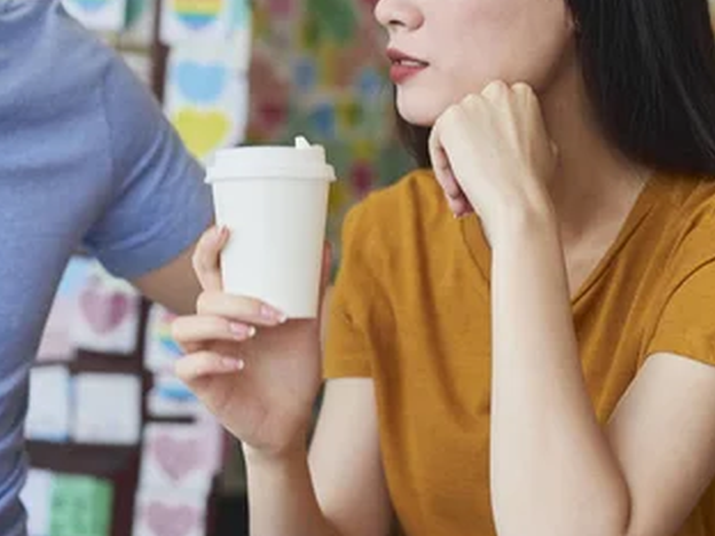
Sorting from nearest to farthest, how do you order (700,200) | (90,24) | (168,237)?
(700,200) < (168,237) < (90,24)

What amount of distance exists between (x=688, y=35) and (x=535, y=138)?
0.22 metres

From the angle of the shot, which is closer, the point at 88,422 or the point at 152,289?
the point at 152,289

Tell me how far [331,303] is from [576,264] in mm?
241

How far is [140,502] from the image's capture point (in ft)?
9.51

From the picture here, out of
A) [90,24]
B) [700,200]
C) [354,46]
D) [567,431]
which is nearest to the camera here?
[567,431]

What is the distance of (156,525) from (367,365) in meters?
1.37

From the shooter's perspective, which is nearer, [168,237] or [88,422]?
[168,237]

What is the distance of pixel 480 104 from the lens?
1.42m

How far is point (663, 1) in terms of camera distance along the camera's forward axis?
4.93 ft

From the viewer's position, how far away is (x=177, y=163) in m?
1.82

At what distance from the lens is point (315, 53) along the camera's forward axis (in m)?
4.02

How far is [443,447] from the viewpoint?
5.13ft

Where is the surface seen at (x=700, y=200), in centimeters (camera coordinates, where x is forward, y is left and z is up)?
(153, -30, 6)

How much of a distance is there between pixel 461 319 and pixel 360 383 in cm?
11

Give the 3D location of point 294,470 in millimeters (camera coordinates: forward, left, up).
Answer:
(1419, 53, -169)

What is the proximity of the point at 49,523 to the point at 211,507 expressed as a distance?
28cm

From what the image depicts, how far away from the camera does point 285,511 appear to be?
4.72 feet

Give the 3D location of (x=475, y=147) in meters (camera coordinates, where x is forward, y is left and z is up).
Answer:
(1.38, -0.10, 0.10)

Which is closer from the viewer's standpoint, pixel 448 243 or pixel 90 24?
pixel 448 243

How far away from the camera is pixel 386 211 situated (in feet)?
5.55

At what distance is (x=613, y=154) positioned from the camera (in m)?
1.58
